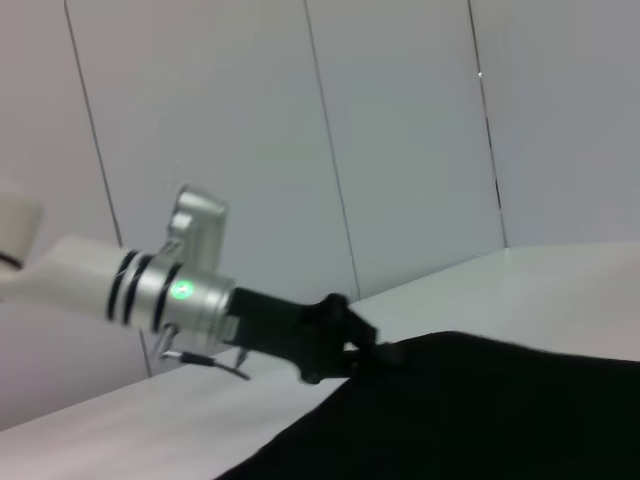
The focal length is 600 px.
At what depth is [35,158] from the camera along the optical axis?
2.703 ft

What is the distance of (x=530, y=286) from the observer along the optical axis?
925 millimetres

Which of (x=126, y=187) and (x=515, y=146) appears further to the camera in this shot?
(x=515, y=146)

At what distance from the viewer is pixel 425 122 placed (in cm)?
121.2

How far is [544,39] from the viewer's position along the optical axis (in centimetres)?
115.8

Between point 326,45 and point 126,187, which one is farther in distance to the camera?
point 326,45

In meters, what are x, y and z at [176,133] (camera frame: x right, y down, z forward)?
(-0.229, -0.166, 0.931)

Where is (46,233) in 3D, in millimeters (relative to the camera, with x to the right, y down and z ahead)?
(-378, -12, 827)

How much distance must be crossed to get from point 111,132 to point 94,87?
66 millimetres

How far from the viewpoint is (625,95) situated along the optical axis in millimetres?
1066

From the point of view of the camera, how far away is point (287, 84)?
1041 mm

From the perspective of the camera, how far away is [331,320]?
506mm

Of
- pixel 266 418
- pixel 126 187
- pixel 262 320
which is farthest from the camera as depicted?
pixel 126 187

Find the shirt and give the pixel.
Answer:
[479, 410]

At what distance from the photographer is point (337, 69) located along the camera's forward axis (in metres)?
1.099

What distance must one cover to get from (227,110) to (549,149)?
0.637 meters

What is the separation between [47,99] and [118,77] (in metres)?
0.104

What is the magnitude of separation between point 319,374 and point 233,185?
52.6 cm
